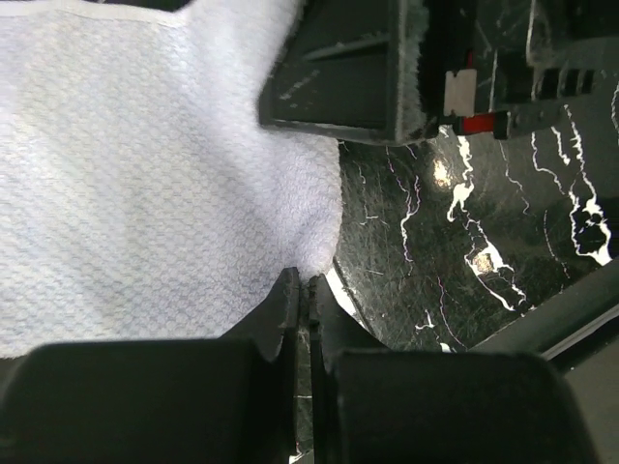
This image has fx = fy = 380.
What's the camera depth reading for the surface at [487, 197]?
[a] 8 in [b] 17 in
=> [a]
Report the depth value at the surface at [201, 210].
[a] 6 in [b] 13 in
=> [a]
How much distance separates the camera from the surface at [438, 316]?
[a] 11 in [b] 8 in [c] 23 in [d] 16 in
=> [b]
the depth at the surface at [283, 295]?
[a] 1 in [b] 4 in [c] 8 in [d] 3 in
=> [b]
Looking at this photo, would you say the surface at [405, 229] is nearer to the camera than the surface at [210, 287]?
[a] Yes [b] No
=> [b]
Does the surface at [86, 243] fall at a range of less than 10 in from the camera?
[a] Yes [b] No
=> [a]
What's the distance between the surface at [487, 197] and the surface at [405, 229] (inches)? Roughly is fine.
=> 2 in
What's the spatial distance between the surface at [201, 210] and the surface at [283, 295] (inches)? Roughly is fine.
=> 3 in
